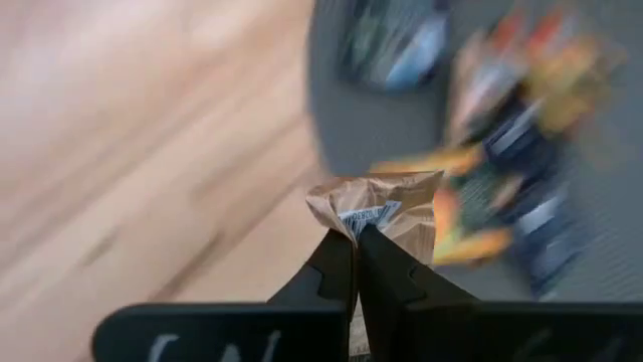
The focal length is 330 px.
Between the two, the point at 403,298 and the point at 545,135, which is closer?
the point at 403,298

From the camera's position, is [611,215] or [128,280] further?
[611,215]

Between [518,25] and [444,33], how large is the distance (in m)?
0.07

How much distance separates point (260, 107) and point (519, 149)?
7.16 inches

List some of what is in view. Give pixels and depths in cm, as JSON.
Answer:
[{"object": "pale sachet", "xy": [387, 205], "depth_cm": 10.2}]

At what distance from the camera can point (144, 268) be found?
0.17 meters

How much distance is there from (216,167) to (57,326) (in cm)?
11.1

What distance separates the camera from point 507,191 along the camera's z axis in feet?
0.74

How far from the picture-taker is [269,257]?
0.19 m

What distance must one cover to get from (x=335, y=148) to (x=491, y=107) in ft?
0.37

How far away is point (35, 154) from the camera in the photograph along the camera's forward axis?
6.73 inches

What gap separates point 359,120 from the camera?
21.5 cm

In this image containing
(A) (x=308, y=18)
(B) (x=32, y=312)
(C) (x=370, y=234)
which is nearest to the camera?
(C) (x=370, y=234)

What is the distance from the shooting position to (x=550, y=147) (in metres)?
0.24

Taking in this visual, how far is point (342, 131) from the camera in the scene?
0.694ft

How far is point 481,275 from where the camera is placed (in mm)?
216

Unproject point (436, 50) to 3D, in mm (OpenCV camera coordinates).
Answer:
(81, -96, 233)

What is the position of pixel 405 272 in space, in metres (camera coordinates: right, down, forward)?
(0.018, 0.019, 0.071)
